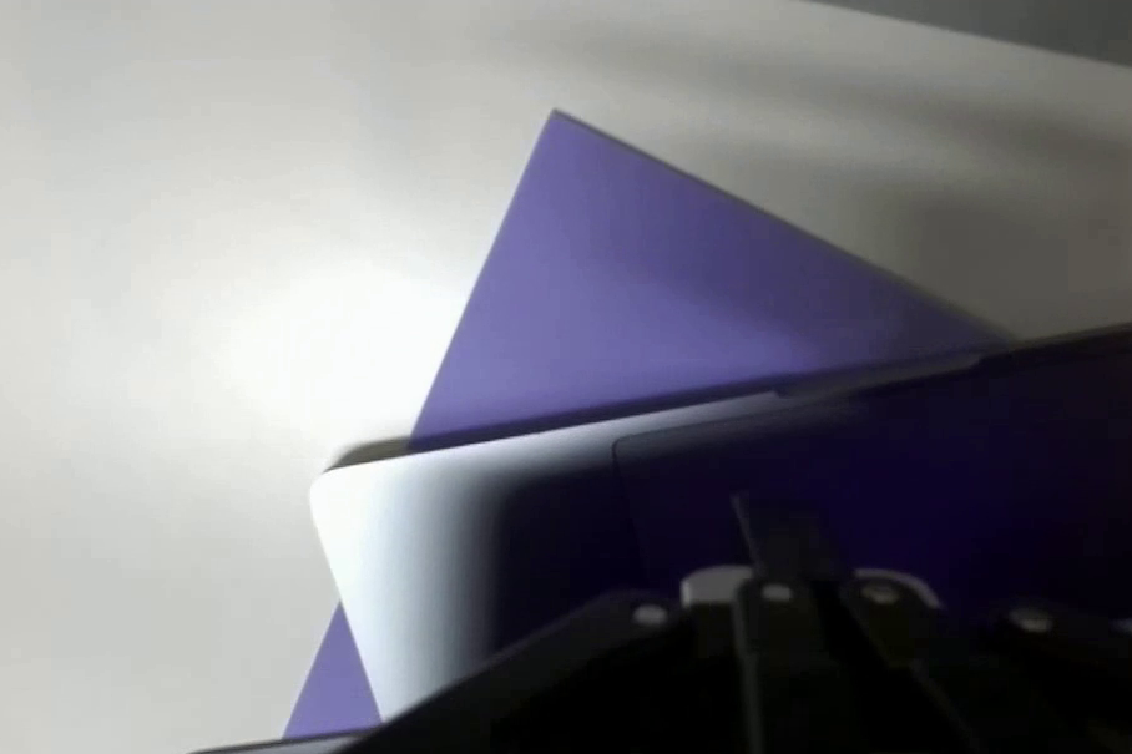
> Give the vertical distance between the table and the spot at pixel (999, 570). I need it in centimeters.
1.8cm
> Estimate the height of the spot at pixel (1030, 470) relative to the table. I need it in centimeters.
1.6cm
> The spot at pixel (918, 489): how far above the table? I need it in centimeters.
1.5cm
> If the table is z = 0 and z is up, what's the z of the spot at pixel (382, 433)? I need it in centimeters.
0.0cm
